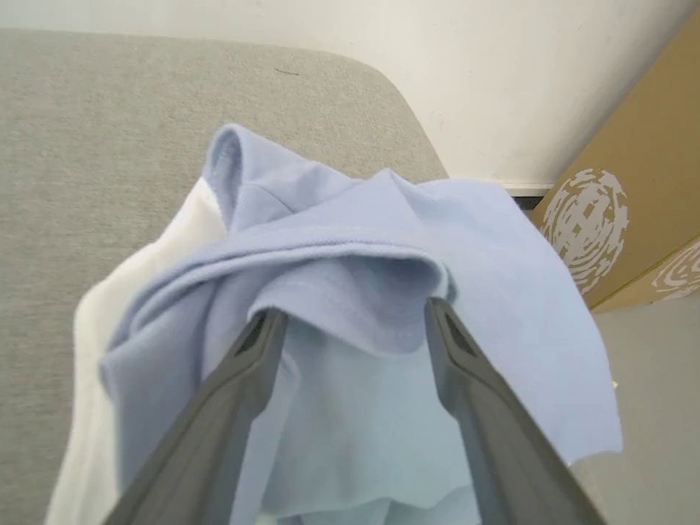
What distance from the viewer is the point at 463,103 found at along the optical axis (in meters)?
0.58

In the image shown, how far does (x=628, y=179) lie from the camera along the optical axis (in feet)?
1.84

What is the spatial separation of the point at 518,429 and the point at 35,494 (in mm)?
157

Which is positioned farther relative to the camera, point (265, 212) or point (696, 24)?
point (696, 24)

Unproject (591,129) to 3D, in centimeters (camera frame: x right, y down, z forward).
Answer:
(45.0, -24.8, 66.2)

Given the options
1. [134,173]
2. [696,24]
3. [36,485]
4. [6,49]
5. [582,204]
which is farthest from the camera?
[582,204]

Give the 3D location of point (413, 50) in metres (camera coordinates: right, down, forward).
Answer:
(0.087, -0.289, 0.504)

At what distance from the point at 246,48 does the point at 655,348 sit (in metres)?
0.81

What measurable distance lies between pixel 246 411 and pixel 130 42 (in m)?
0.35

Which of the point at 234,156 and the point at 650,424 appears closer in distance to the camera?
the point at 234,156

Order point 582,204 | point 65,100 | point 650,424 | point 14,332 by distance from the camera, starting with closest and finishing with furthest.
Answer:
point 14,332 < point 65,100 < point 650,424 < point 582,204

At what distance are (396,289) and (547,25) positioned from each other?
1.873ft

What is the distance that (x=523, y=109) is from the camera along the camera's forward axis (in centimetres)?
60.5

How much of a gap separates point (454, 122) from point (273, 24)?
0.31 metres

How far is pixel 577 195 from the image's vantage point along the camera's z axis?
2.165 feet

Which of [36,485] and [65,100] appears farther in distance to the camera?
[65,100]

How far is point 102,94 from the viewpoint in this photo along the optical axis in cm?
24.2

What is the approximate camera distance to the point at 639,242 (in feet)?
1.79

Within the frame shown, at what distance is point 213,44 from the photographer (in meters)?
0.34

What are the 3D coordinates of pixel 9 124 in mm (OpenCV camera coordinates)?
(-195, -79, 207)

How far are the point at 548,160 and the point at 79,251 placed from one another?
77.3 centimetres

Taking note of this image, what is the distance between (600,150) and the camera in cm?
60.8

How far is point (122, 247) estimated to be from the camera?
0.17m
